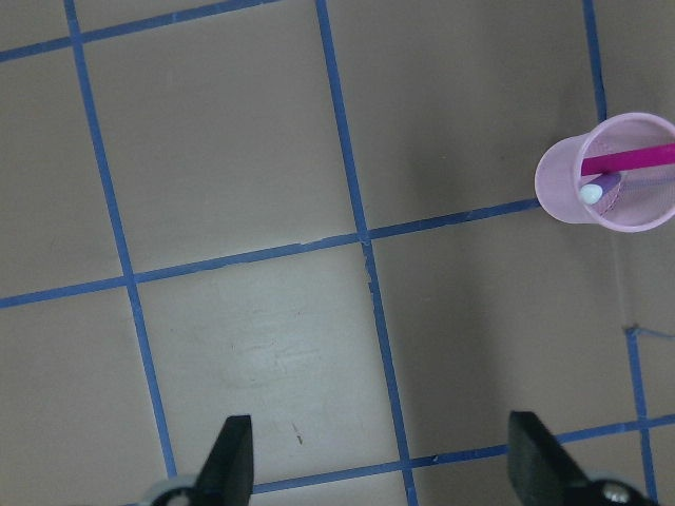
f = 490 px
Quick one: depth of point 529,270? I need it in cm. 47.8
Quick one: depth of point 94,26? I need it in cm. 47.1
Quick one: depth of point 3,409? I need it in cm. 50.8
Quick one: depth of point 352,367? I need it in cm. 49.2
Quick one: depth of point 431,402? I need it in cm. 49.3
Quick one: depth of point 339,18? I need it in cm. 46.2
